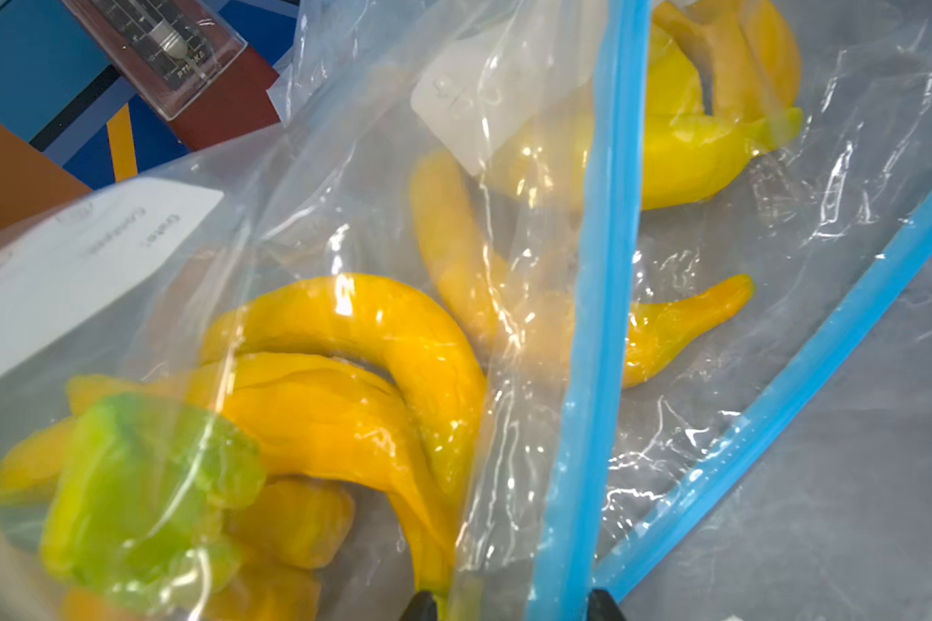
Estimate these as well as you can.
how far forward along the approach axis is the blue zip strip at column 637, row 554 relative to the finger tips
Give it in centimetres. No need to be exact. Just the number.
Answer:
4
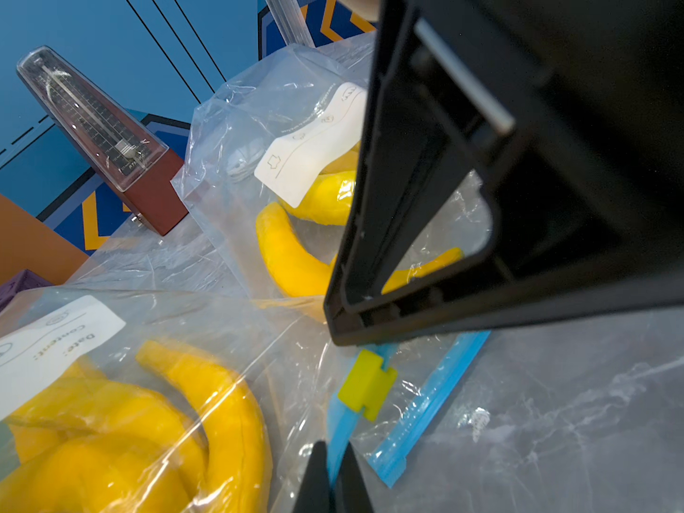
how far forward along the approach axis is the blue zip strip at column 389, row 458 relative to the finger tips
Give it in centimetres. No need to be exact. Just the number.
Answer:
3
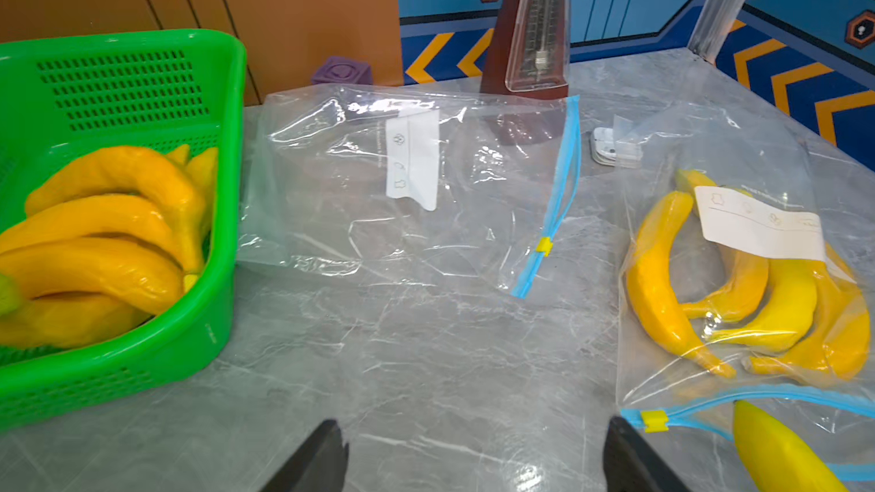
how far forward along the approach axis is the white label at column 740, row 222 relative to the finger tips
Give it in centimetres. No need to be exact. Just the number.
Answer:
22
